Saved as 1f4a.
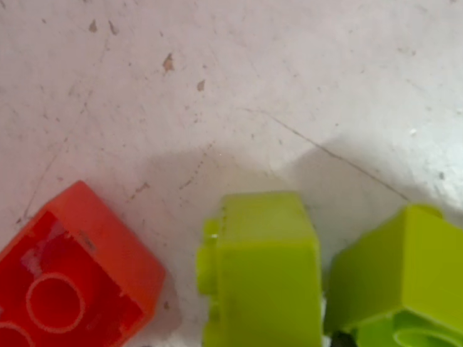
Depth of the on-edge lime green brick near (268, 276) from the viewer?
It's roughly 79 mm from the lens.
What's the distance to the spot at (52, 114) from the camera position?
Maybe 105 mm.
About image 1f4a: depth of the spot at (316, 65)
102 mm from the camera.
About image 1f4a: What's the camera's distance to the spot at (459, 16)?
Around 100 mm.
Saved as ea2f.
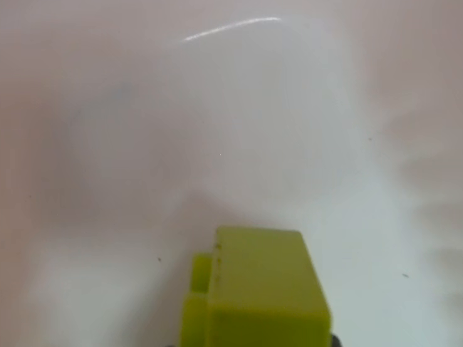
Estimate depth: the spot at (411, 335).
Roughly 165 mm.
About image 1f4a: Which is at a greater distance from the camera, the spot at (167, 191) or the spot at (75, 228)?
The more distant is the spot at (167, 191).
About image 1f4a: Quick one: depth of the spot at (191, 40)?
Its depth is about 101 mm.
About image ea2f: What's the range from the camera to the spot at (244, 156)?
I'd estimate 161 mm.
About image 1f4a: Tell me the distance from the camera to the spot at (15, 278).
The spot at (15, 278) sits about 93 mm away.
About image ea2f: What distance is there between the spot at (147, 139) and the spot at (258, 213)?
Looks like 49 mm.
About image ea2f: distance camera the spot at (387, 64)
148 mm.
